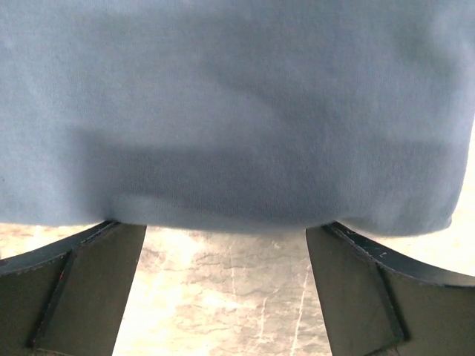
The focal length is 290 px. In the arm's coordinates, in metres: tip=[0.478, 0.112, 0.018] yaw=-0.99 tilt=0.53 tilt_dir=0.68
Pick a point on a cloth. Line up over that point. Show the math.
Cloth: at (223, 115)
Spot straight below the gripper: (224, 214)
Gap right in the picture ~ 0.000 m
Gap up in the picture ~ 0.051 m
Picture right, in the arm's axes = (cos(yaw), sin(yaw)) = (cos(-0.99), sin(-0.99)) = (0.549, -0.836)
Picture up, in the arm's axes = (-sin(yaw), cos(yaw)) = (0.836, 0.549)
Move = gap right * picture right + gap up * picture up = 0.000 * (0.549, -0.836) + 0.051 * (0.836, 0.549) = (0.043, 0.028) m
New position = tip + move = (0.478, 0.112) + (0.043, 0.028) = (0.521, 0.140) m
Distance to move = sqrt(0.043**2 + 0.028**2) = 0.051 m
Lined up to begin with (within 0.02 m)? 0.051 >= 0.02, so no
